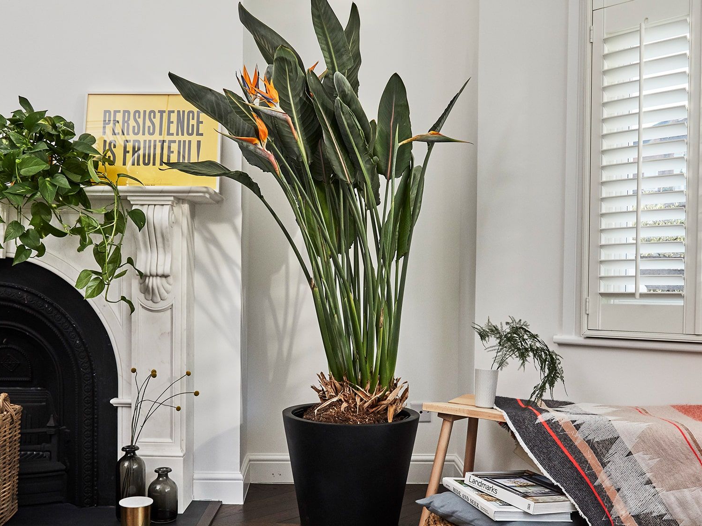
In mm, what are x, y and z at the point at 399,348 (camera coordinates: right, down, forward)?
(230, 404, 2739)

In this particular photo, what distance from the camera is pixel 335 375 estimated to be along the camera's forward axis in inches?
76.6

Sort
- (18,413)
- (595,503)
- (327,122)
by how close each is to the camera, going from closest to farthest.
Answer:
(595,503) → (327,122) → (18,413)

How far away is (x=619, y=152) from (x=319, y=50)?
149 centimetres

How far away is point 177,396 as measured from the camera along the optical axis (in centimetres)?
227

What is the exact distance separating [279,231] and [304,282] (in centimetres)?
27

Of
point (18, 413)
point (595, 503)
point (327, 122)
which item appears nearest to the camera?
point (595, 503)

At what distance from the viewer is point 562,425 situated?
160 centimetres

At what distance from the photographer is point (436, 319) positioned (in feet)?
9.03

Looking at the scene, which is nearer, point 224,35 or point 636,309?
point 636,309

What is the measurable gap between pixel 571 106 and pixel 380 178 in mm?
922

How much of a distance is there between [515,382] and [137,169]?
5.65ft

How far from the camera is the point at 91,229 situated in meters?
2.10

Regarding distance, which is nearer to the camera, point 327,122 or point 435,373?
point 327,122

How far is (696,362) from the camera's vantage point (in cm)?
185

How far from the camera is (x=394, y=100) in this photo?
181 cm

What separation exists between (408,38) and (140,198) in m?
1.47

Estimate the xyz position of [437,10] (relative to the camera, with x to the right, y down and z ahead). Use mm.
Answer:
(411, -1208, 2784)

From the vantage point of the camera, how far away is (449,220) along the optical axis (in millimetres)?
2762

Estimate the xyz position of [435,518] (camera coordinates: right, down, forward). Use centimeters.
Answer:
(25, 75, 170)

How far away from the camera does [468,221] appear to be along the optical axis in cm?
259

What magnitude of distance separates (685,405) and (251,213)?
1.91m
